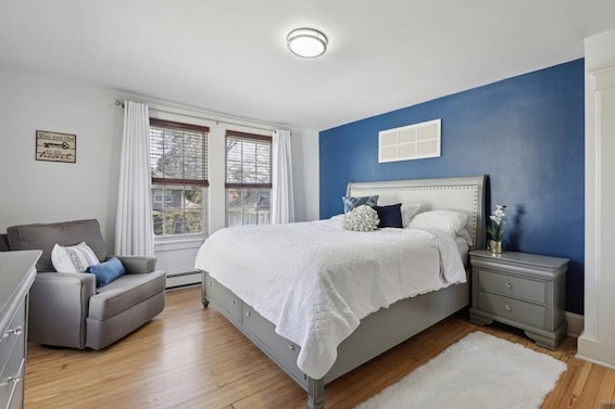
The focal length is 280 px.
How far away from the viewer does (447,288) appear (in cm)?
252

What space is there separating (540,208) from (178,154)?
4.40 metres

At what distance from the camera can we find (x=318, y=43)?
2.16 meters

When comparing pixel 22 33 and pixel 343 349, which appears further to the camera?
pixel 22 33

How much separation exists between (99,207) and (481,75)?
457 cm

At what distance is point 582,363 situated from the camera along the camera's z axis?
198 cm

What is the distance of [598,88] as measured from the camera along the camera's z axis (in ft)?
6.52

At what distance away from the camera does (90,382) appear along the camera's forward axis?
196 centimetres

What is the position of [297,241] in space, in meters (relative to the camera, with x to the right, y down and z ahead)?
(-0.08, 0.29, 2.21)

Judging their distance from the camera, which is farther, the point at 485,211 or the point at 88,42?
the point at 485,211

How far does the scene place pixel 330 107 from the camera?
3.94 meters

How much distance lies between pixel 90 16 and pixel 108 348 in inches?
101

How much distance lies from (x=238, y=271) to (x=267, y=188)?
2.66 metres

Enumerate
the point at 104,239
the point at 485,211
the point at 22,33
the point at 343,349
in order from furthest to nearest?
the point at 104,239
the point at 485,211
the point at 22,33
the point at 343,349

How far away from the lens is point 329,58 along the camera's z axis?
8.19 feet

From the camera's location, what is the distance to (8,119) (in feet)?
9.67

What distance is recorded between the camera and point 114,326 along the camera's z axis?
2.38 meters

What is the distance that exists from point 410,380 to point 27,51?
4166 millimetres

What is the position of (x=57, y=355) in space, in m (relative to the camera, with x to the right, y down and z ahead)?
(-1.97, 1.19, 2.31)

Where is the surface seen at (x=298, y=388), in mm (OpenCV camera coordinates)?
(-55, 1221, 1847)

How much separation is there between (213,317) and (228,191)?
2041 millimetres

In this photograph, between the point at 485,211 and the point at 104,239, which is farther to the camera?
the point at 104,239

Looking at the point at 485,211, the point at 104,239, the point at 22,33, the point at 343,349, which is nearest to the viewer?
the point at 343,349
